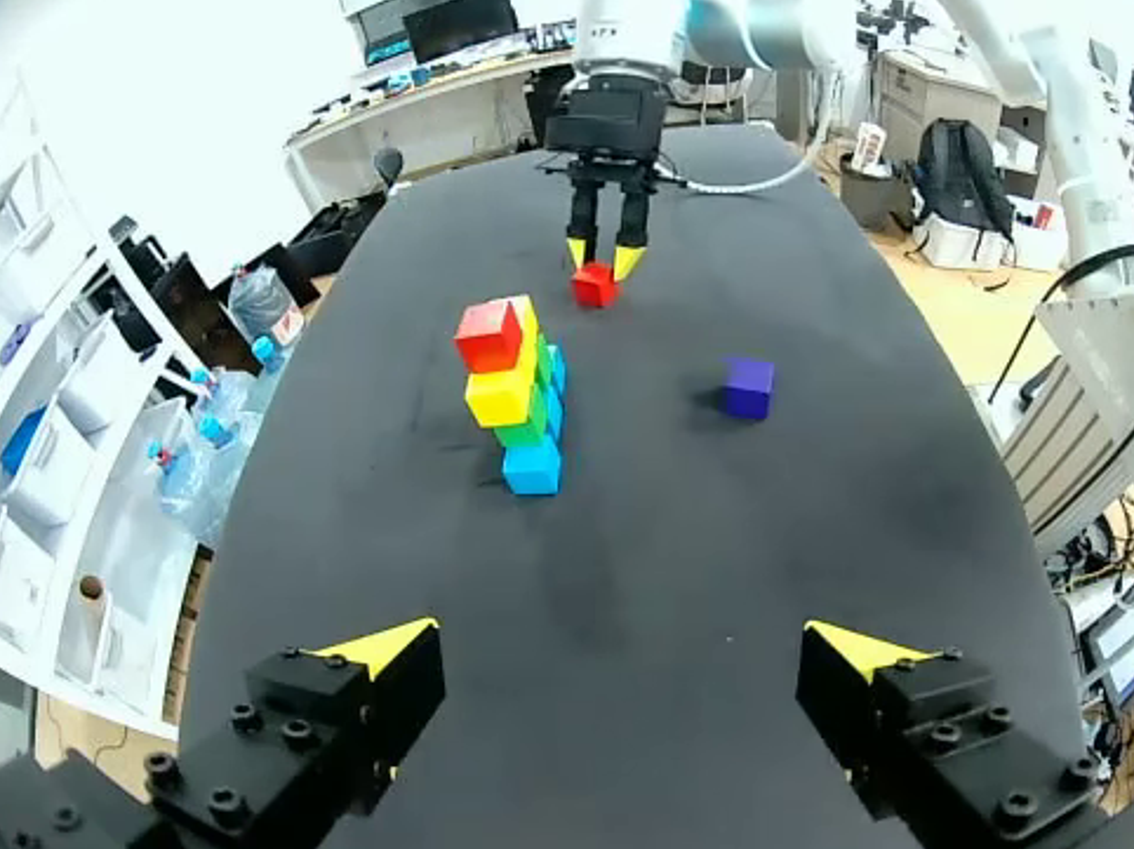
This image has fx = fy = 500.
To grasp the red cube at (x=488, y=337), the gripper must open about 4 centimeters.
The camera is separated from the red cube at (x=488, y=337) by 27 centimeters.
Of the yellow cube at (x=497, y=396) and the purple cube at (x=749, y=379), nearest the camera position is the yellow cube.
